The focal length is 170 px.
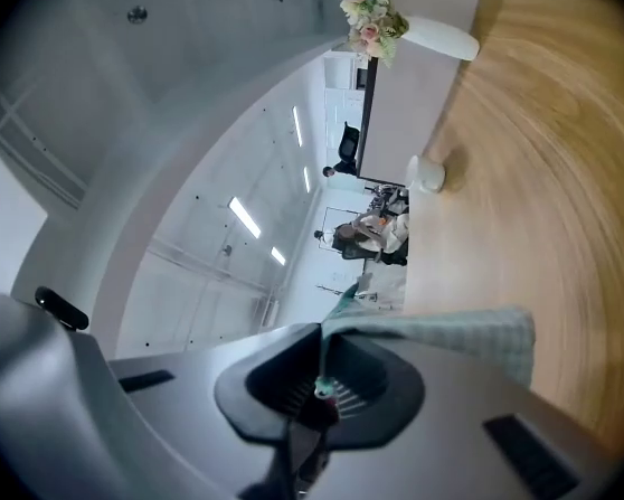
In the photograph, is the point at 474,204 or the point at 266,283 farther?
the point at 266,283

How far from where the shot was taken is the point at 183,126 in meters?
0.950

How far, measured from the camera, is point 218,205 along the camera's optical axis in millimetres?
3170

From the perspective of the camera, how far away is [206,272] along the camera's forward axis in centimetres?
303.2

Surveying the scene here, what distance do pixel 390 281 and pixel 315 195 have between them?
4369 mm

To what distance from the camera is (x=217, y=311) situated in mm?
3600

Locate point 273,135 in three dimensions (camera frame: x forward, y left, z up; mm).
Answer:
(4081, 1113, 3155)

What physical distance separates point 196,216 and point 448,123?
348.6 centimetres

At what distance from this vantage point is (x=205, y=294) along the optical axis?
125.07 inches

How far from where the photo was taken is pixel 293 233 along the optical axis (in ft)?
20.022

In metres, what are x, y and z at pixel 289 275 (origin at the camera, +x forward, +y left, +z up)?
(5.754, 0.788, -0.885)

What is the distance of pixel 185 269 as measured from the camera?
8.475ft

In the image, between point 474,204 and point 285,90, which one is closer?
point 474,204

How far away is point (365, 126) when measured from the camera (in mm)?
510

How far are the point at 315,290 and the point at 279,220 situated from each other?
101.09 inches

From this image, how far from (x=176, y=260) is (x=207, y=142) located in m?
2.126

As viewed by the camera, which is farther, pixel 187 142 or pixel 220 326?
pixel 220 326
